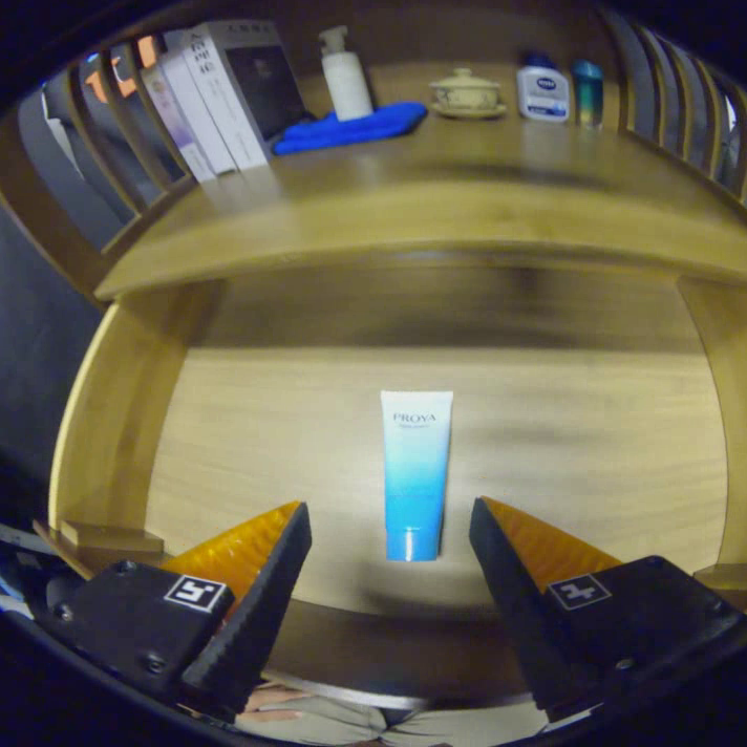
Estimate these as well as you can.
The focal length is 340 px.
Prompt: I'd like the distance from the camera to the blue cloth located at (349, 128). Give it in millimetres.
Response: around 237 millimetres

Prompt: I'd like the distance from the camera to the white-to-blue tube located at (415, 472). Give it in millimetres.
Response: around 192 millimetres

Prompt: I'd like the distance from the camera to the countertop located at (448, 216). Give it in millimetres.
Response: around 147 millimetres

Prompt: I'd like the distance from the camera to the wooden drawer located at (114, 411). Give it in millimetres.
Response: around 194 millimetres

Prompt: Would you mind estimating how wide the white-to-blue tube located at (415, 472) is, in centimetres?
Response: around 4 centimetres

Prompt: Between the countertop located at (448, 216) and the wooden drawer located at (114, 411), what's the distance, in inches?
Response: around 11 inches

